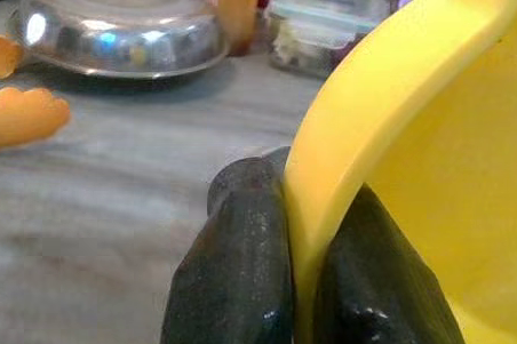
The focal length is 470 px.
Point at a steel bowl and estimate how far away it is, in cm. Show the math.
Position in the image: (108, 22)
Edges: (17, 14), (222, 32)
Size in pixels = sqrt((222 - 17)^2 + (32 - 14)^2) = 206 px
Actual size ≈ 14.9 cm
Depth = focal length * actual size / size in pixels = 470 * 14.9 / 206 = 34.0 cm
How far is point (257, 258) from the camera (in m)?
0.06
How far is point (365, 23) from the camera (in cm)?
37.4
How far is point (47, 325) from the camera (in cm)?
16.0
